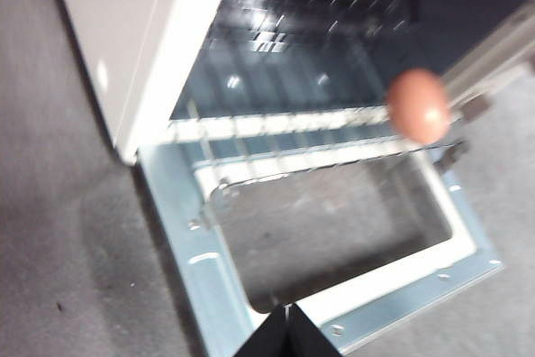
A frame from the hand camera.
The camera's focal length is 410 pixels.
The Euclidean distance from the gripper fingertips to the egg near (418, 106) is 25.8 cm.
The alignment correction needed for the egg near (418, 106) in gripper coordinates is 10.3 cm to the right and 3.8 cm up.
